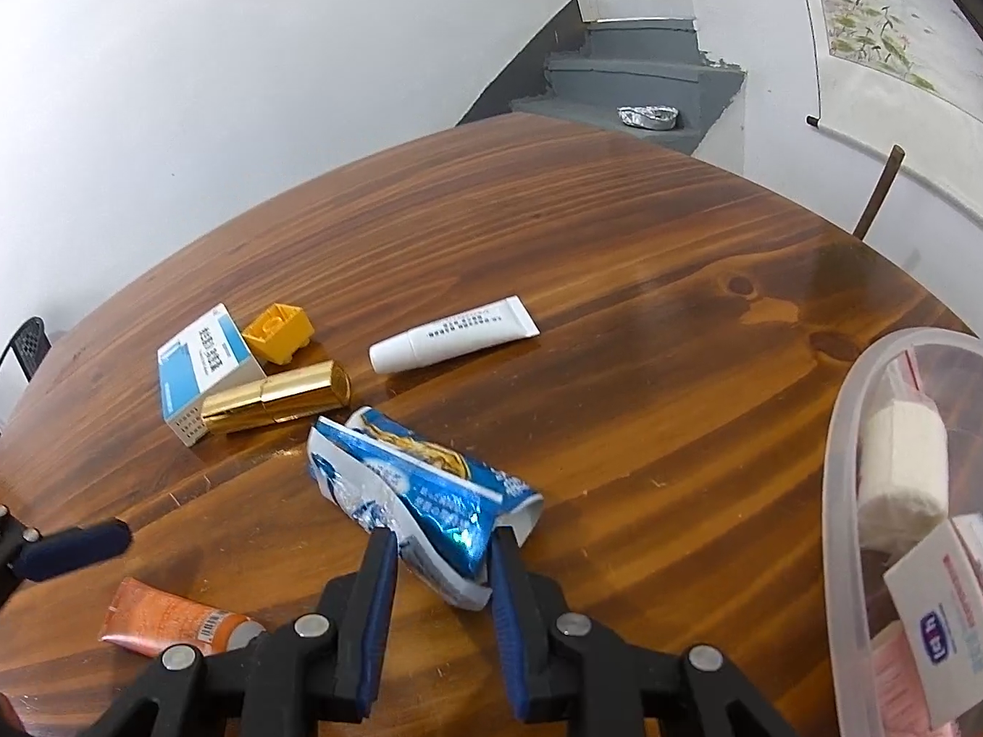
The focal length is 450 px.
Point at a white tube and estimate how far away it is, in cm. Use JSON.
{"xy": [494, 323], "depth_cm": 20.3}
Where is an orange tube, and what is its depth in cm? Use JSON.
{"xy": [148, 621], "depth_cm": 13.6}
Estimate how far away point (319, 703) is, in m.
0.065
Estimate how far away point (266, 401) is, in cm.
20.2
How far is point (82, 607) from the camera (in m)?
0.172
